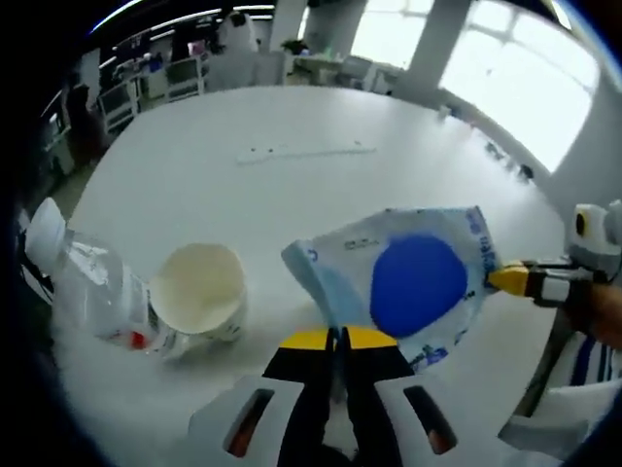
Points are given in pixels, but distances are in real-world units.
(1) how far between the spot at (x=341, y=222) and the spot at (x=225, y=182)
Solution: roughly 7.4 in
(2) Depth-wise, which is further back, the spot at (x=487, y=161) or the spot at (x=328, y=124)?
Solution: the spot at (x=487, y=161)
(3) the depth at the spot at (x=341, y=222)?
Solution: roughly 10.8 in
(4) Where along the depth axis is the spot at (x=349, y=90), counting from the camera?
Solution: roughly 30.6 in
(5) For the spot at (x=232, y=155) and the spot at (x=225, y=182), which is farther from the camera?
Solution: the spot at (x=232, y=155)
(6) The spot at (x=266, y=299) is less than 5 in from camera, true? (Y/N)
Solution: N
